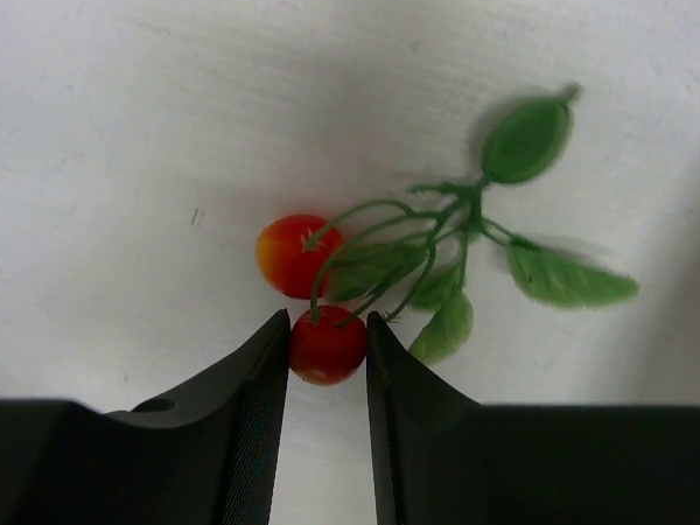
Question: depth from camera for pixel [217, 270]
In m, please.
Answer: The camera is 0.152m from pixel [217, 270].

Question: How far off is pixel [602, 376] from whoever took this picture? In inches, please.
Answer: 6.5in.

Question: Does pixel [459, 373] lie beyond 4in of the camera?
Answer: Yes

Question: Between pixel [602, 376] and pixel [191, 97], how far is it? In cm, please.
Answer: That's roughly 16.4cm.

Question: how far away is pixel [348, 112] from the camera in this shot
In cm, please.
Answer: Roughly 11.8cm.

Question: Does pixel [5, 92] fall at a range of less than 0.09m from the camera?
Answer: No

